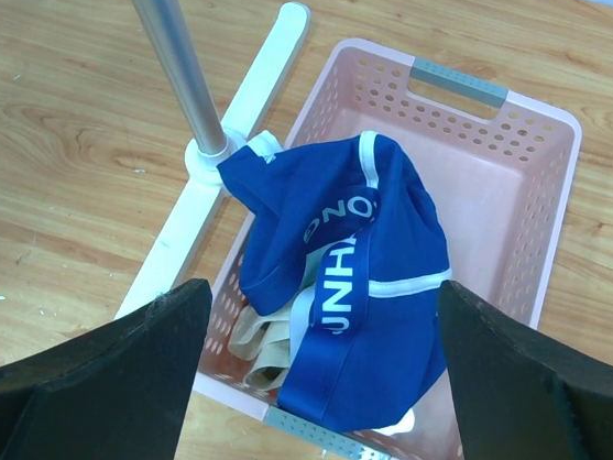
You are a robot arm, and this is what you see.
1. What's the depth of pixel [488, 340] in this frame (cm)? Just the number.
10
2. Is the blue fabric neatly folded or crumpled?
The blue fabric is crumpled.
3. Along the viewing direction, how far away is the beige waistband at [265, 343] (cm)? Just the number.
34
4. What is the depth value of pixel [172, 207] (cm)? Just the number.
43
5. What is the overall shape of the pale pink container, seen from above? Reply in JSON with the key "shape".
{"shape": "rounded rectangle"}
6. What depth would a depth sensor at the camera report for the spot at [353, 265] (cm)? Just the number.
26
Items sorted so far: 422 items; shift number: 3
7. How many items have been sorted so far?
So far, 422 items have been sorted.
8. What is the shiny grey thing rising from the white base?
It is a metal pole.
